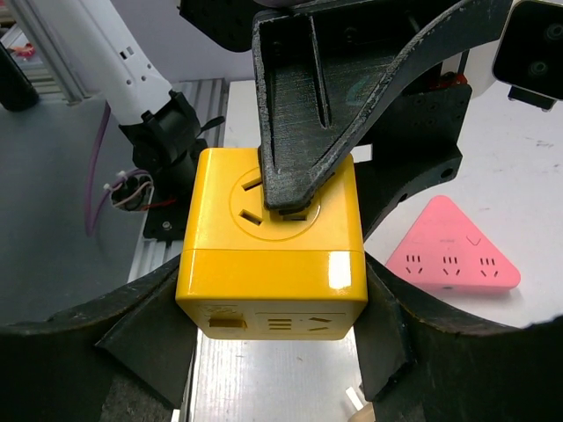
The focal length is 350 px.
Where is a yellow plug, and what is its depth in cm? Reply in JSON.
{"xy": [266, 274], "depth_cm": 10.4}
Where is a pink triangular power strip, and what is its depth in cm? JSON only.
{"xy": [444, 254], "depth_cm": 40.1}
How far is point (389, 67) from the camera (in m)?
0.123
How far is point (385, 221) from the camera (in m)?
0.477
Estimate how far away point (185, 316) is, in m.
0.116
